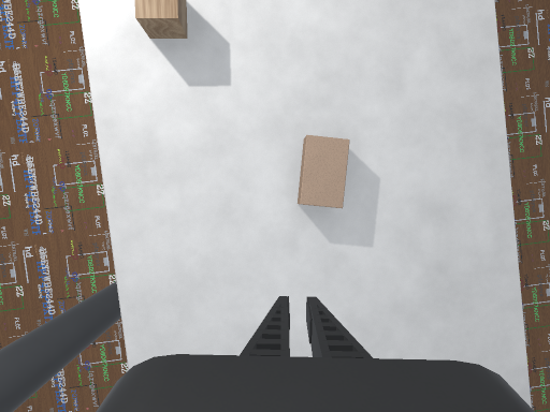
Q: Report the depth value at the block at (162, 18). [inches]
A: 13.3
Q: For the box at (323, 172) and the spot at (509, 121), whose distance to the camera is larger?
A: spot at (509, 121)
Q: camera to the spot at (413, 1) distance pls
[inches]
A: 15.4
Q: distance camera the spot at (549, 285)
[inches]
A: 51.1
